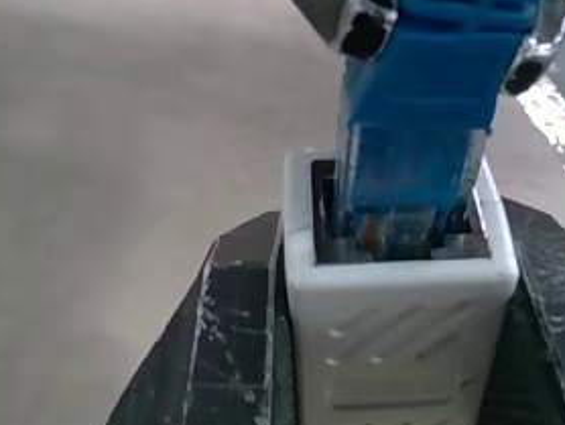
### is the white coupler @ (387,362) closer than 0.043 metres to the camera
No.

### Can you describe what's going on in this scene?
A blue plastic connector, partly see-through, is seated in or lined up with the opening of a white rectangular housing. Dark, scuffed gripper parts are visible around the housing, and the background is a plain, blurry greyish surface.

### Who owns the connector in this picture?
I can't tell who owns it from the photo.

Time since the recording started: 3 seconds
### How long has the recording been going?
It has been going for 3 seconds.

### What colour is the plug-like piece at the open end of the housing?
It's blue.

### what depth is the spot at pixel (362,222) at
Approximately 0.075 metres.

